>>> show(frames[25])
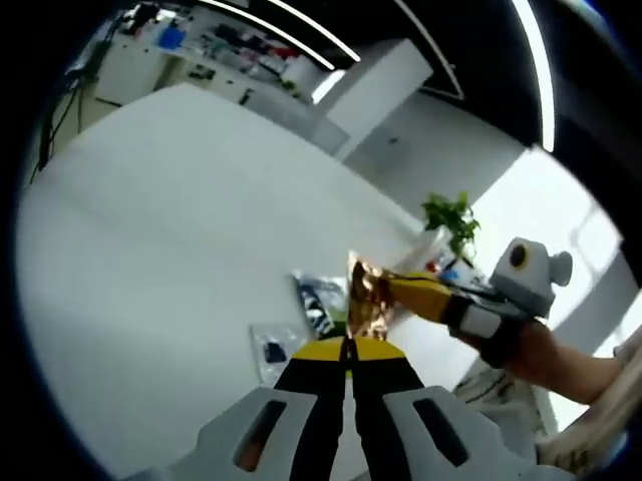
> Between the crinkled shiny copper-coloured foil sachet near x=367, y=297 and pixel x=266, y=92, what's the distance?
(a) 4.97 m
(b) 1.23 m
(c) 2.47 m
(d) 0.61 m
b
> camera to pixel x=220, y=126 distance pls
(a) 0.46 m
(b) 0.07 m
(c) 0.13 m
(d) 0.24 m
a
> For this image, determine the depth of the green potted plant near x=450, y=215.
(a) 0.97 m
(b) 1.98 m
a
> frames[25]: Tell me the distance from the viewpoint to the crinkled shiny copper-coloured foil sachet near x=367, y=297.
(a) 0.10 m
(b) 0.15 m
b
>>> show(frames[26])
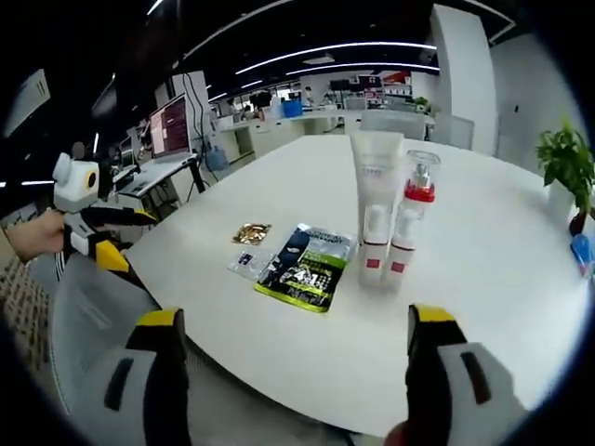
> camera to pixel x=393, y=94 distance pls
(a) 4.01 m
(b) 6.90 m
a
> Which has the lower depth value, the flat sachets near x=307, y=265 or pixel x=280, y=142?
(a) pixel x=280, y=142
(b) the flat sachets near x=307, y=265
b
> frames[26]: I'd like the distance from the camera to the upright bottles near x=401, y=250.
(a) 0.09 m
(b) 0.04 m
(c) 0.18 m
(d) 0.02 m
c
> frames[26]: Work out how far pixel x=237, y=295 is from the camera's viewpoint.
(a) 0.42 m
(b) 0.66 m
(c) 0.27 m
c
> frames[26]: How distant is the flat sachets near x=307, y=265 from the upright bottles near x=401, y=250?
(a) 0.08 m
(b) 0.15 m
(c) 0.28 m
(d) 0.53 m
b
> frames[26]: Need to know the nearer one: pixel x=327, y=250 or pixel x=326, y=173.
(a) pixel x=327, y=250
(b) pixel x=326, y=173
a
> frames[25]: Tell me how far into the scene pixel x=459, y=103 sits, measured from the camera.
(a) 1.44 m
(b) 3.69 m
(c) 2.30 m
c
